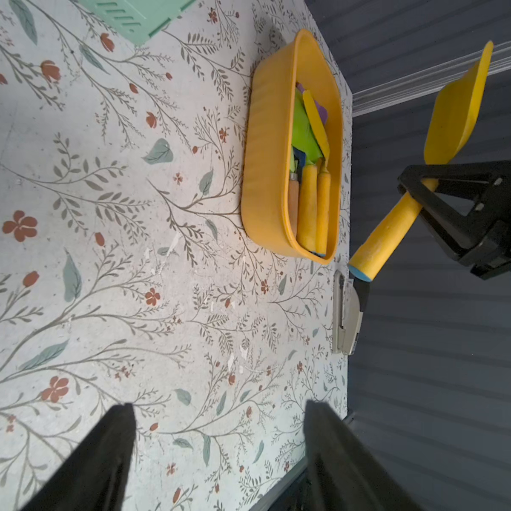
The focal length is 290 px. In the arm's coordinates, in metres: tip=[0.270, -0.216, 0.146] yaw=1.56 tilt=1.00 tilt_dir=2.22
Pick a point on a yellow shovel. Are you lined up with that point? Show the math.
Yellow shovel: at (456, 110)
Where the gripper would land if lowered vertically: (53, 355)
Error right in the image: about 0.237 m
Error up in the image: about 0.176 m
Image right, in the arm's axes = (cos(yaw), sin(yaw)) = (cos(1.56), sin(1.56)) = (0.011, 1.000)
Image up, in the arm's axes = (-sin(yaw), cos(yaw)) = (-1.000, 0.011)
Move = error right * image right + error up * image up = 0.237 * (0.011, 1.000) + 0.176 * (-1.000, 0.011) = (-0.173, 0.239) m
New position = tip + move = (0.270, -0.216) + (-0.173, 0.239) = (0.097, 0.023) m
Distance to move = sqrt((-0.173)^2 + 0.239^2) = 0.295 m
Lined up (within 0.02 m)? 0.295 >= 0.02, so no
